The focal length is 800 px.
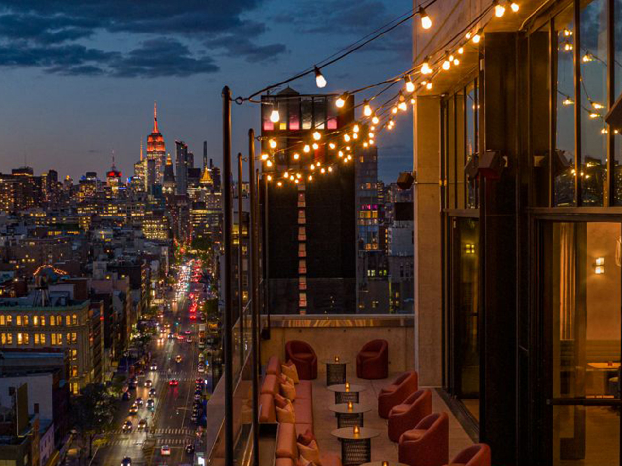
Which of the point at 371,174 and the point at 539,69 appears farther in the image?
the point at 371,174

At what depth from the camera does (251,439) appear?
673 centimetres

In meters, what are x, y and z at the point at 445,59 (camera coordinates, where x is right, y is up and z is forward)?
(1.24, 1.60, 7.45)

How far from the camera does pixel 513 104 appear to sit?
7224 mm

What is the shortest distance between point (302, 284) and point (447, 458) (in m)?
5.67

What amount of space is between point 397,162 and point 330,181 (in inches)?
1025

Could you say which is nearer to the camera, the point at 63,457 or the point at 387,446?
the point at 387,446

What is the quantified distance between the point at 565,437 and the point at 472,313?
360cm

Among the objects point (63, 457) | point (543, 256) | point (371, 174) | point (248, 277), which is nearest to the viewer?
point (543, 256)

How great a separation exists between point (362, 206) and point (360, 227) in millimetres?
1853

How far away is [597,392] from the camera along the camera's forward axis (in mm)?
6510

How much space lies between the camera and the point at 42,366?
6022 centimetres

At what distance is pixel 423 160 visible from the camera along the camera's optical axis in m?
11.2

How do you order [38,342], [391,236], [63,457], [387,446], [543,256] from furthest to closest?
[38,342] > [63,457] > [391,236] > [387,446] > [543,256]

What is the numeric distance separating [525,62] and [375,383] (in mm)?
6417

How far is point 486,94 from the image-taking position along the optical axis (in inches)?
288

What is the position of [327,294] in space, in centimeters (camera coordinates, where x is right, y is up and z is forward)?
(29, -105, 1373)

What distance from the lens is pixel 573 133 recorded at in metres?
5.87

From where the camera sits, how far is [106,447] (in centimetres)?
5741

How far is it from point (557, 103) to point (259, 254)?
688 centimetres

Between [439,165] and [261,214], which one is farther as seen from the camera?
[261,214]

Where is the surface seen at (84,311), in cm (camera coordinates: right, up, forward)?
(-2029, -708, 7184)

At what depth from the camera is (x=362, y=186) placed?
47.7 meters
